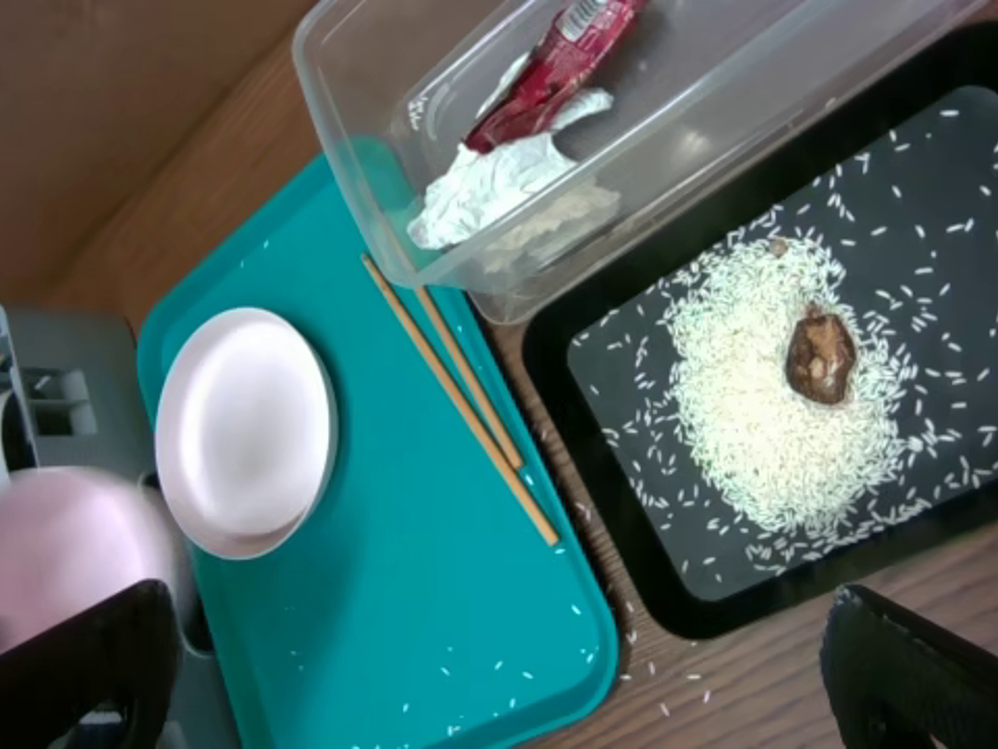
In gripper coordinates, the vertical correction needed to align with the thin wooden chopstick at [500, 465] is 0.150 m down.
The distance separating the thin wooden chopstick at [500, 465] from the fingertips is 0.316 m.
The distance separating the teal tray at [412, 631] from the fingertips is 0.369 m.
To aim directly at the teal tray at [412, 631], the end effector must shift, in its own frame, down.
